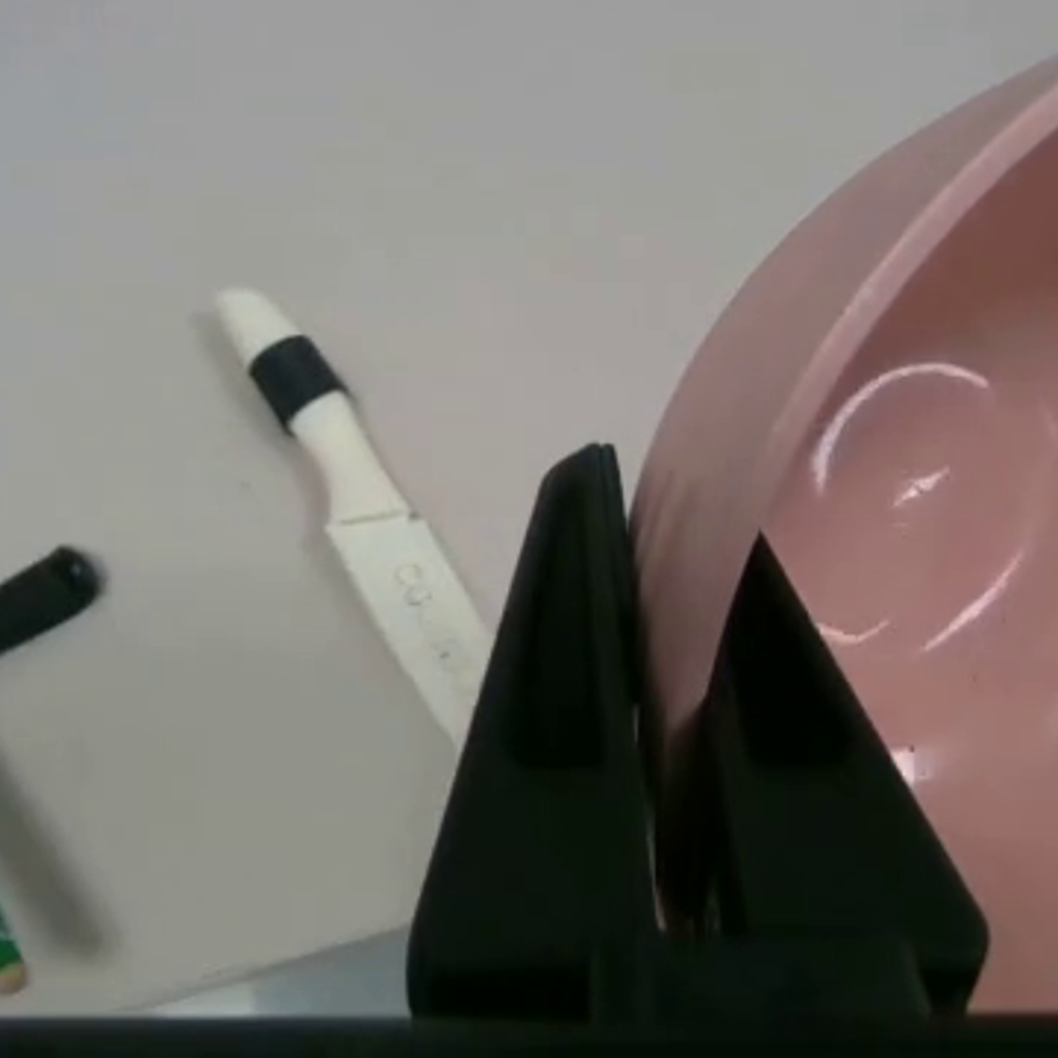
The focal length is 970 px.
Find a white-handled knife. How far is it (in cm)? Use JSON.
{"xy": [354, 515], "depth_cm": 28.7}
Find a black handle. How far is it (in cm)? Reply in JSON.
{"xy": [4, 612], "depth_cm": 25.9}
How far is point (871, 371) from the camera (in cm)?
14.2
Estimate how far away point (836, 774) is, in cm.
7.5
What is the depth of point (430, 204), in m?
0.372
